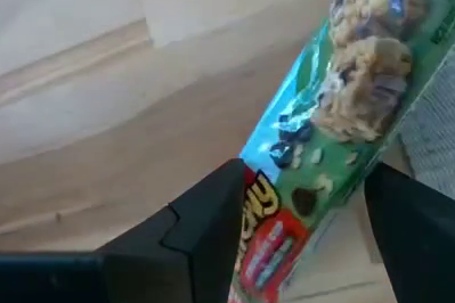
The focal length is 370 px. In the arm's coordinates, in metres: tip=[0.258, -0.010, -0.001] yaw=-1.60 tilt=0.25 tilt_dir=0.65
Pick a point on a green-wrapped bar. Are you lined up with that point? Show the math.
Green-wrapped bar: pixel (366, 103)
Spot straight below the gripper: (310, 179)
Offset right in the picture ≈ 0.014 m
Offset up in the picture ≈ 0.025 m
Picture right, in the arm's axes = (cos(yaw), sin(yaw)) = (cos(-1.60), sin(-1.60)) = (-0.029, -1.000)
Picture up, in the arm's axes = (-sin(yaw), cos(yaw)) = (1.000, -0.029)
Move = offset right · picture right + offset up · picture up = 0.014 · (-0.029, -1.000) + 0.025 · (1.000, -0.029) = (0.025, -0.015) m
Goal = tip + move = (0.258, -0.010) + (0.025, -0.015) = (0.283, -0.025) m
Distance to move = √(0.025² + (-0.015)²) = 0.029 m
Lined up (within 0.02 m)? 0.029 ≥ 0.02, so no
